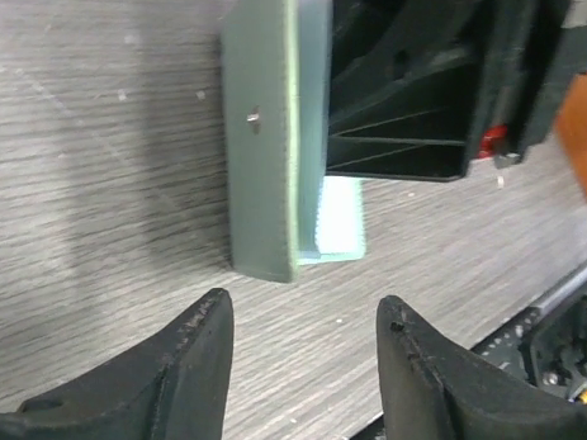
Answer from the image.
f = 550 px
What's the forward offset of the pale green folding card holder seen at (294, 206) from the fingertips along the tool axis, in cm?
3.9 centimeters.
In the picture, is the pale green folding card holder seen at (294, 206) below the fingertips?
No.
